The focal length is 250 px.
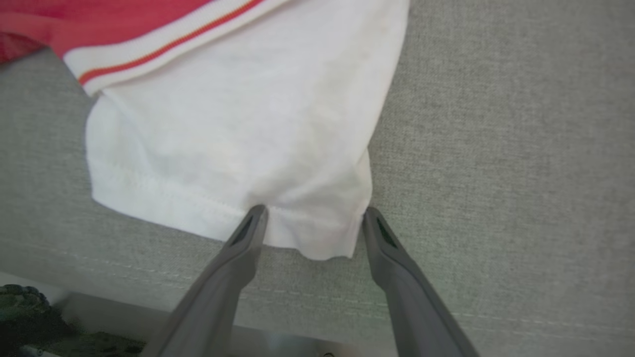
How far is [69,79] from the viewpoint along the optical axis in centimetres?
12.1

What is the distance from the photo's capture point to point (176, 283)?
12.2 cm
